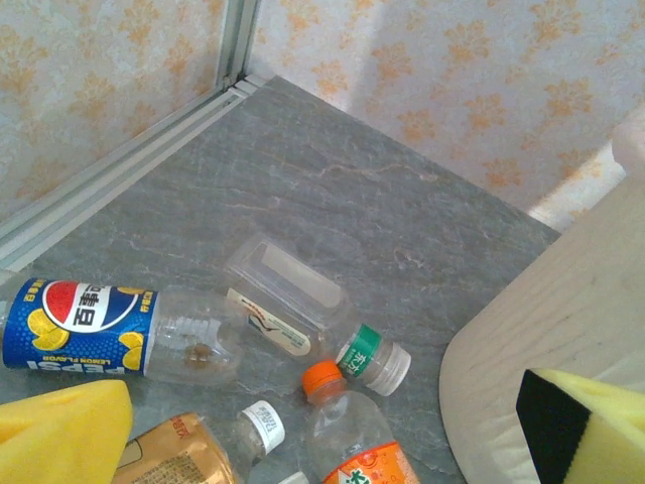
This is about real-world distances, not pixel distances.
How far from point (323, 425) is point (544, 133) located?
469 millimetres

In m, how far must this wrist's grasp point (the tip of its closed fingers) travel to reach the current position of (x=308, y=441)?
0.21

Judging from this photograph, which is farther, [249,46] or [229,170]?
[249,46]

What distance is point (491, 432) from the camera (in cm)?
28.8

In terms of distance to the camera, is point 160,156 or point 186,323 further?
point 160,156

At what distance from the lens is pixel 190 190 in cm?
40.5

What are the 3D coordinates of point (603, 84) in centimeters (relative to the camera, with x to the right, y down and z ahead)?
(33.5, -18.6, 46.1)

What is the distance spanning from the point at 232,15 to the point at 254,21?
36mm

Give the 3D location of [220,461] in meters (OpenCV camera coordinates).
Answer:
(-0.052, 0.117, 0.211)

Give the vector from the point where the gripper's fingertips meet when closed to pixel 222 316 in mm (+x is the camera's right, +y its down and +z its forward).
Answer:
(-67, 15, 178)

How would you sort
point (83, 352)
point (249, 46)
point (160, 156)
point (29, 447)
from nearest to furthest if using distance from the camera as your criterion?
point (29, 447) < point (83, 352) < point (160, 156) < point (249, 46)

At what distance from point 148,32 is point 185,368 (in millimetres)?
360

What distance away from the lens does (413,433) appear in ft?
1.06

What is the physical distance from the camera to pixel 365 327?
31.3 centimetres

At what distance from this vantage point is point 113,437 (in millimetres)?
89

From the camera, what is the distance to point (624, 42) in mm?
432

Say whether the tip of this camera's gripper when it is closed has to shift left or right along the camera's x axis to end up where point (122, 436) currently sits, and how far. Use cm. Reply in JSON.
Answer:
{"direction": "left", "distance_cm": 4.7}

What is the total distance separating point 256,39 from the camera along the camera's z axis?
1.914ft

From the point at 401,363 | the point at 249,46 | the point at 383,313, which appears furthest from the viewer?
the point at 249,46

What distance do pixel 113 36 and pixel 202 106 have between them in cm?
17.1

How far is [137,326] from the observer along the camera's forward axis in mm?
245

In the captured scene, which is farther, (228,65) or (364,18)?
(228,65)

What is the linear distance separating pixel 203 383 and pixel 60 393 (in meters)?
0.19

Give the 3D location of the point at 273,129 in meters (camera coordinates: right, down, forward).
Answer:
(-0.057, -0.148, 0.516)

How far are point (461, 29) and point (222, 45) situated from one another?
325 mm

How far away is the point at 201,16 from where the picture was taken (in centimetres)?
49.0

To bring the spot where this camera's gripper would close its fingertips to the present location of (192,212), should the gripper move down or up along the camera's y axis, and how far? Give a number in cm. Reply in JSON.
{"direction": "up", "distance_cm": 6.5}
